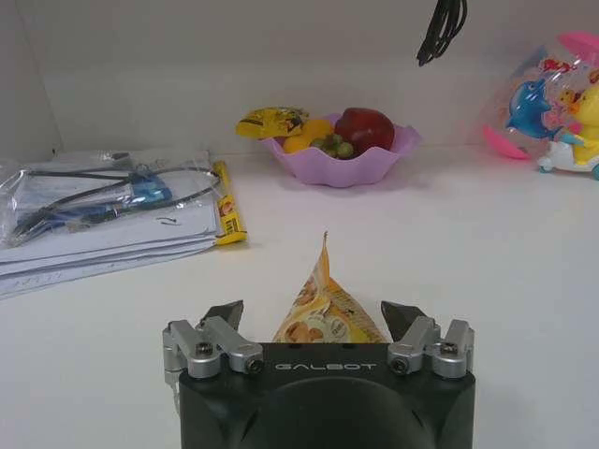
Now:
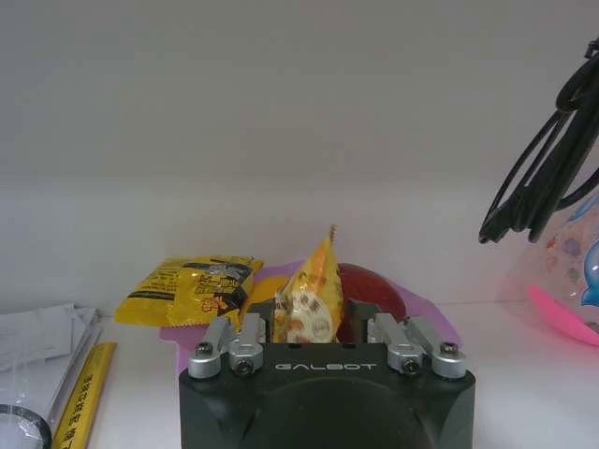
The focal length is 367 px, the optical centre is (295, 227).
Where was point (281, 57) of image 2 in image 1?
out of view
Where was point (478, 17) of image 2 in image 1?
out of view
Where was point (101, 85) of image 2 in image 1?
out of view
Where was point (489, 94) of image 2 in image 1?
out of view
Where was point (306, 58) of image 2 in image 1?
out of view
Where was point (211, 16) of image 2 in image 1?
out of view
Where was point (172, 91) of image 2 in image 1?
out of view
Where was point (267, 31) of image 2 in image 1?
out of view
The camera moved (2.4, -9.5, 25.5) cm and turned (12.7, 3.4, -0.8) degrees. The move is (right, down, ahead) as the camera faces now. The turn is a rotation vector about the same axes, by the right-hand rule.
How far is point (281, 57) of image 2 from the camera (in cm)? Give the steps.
Same point in image 1: out of view, so can't triangulate
Depth by eye ≈ 36.3 cm
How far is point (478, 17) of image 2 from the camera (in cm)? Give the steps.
Same point in image 1: out of view, so can't triangulate
Depth by eye ≈ 36.5 cm
